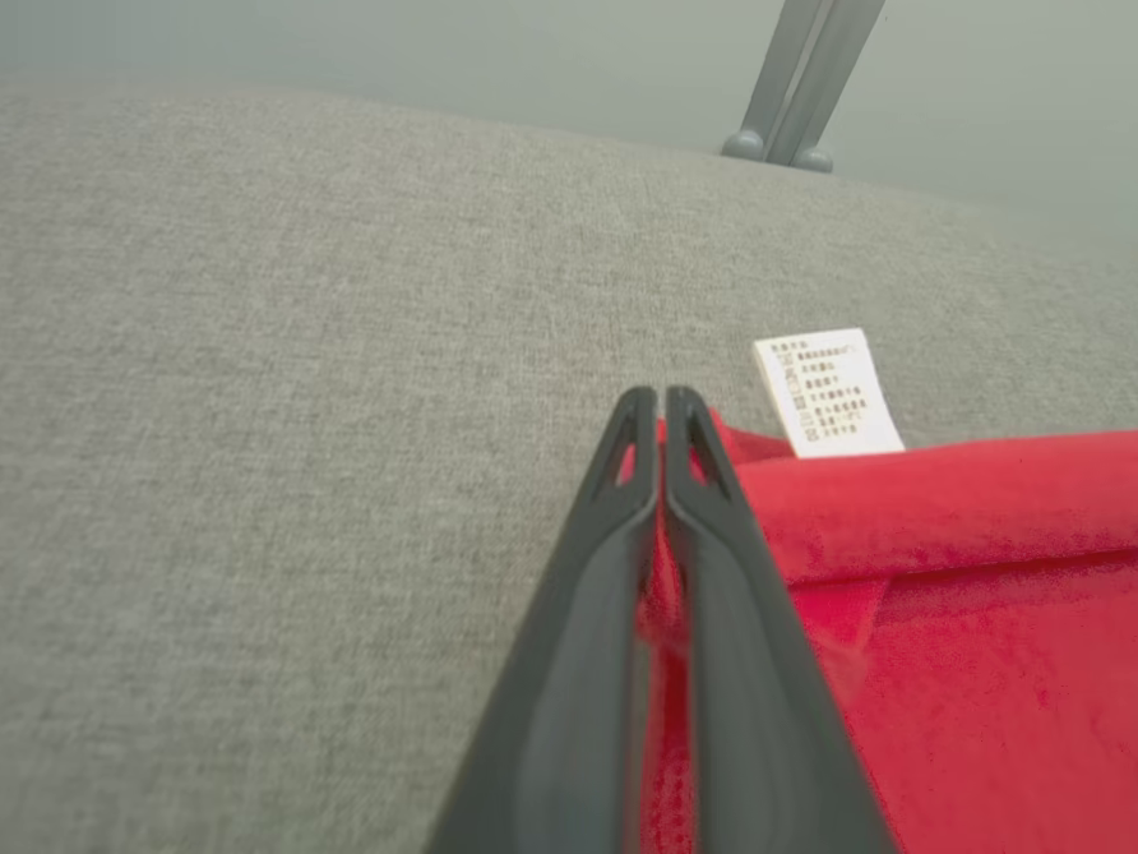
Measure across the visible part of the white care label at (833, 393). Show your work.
Actual size: about 2.2 cm
Opposite edges: (779, 413), (877, 378)
Apparent size = sqrt((877 - 779)^2 + (413 - 378)^2) = 104 px
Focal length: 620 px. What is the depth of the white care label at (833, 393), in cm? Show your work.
Depth = focal length * actual size / apparent size = 620 * 2.2 / 104 = 13.1 cm
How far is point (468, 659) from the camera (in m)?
0.11
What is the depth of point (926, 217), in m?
0.28
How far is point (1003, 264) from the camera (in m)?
0.26
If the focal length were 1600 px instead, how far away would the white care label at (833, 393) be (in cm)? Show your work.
Depth = focal length * actual size / apparent size = 1600 * 2.2 / 104 = 33.8 cm
